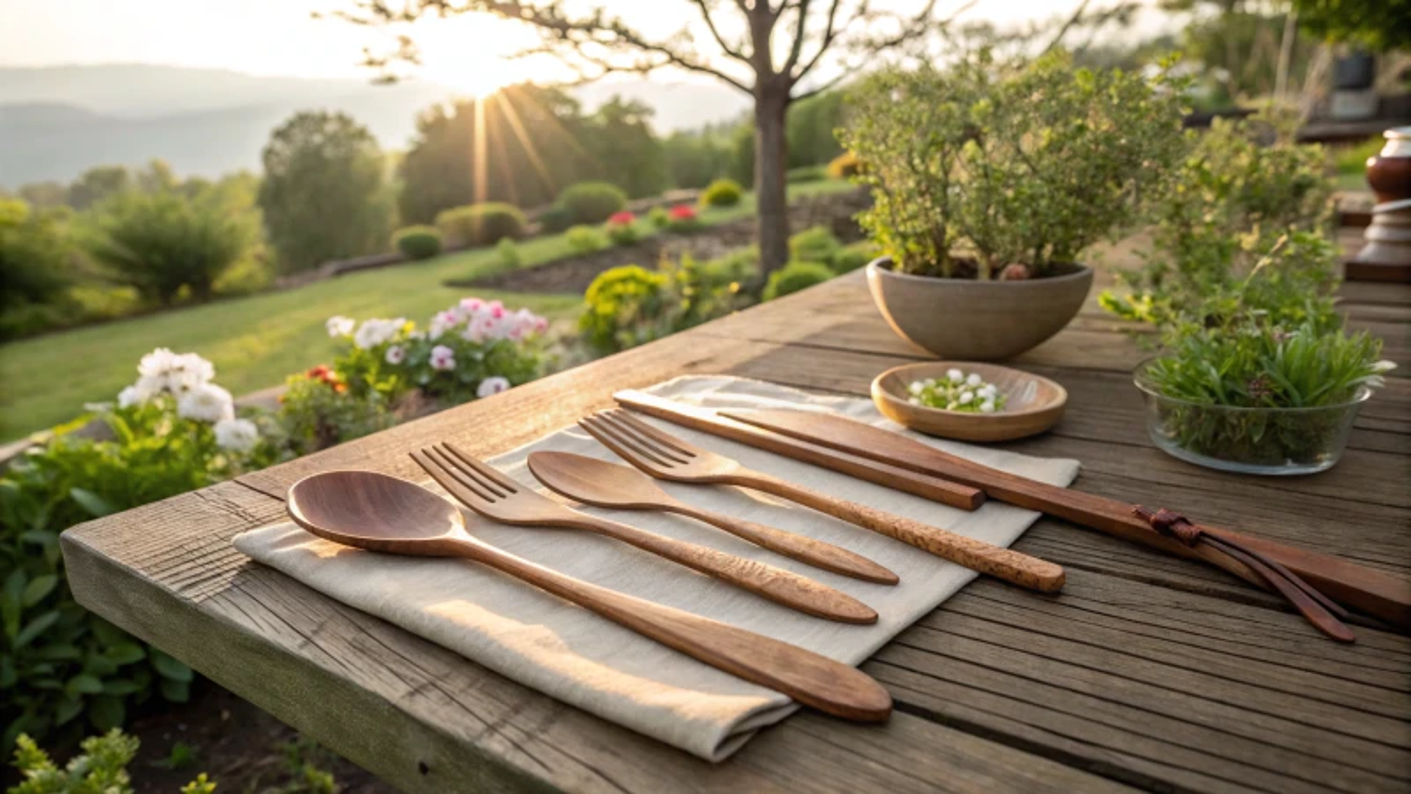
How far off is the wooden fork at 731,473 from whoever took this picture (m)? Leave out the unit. 0.525
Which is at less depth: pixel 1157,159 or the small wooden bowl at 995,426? small wooden bowl at 995,426
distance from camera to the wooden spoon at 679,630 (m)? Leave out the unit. 0.386
